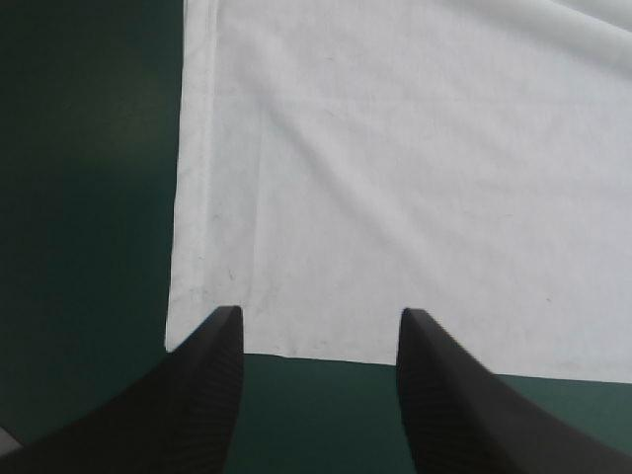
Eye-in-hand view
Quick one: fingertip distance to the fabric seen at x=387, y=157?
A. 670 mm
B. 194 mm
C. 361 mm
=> B
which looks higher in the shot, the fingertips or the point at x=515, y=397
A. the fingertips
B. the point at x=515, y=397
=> A
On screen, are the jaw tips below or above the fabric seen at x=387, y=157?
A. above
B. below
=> B
